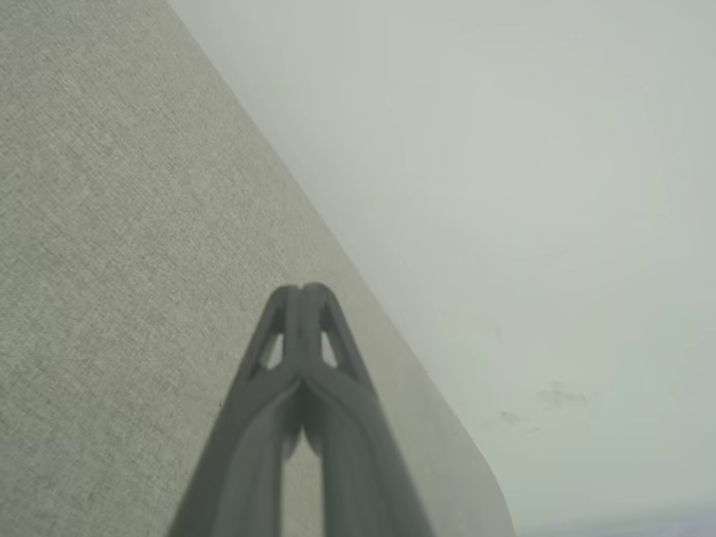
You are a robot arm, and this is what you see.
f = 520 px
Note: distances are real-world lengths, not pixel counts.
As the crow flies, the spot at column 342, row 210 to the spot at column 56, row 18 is 46.2 cm.
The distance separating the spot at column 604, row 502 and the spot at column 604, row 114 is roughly 81.4 cm.
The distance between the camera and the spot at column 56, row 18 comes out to 23.7 cm.
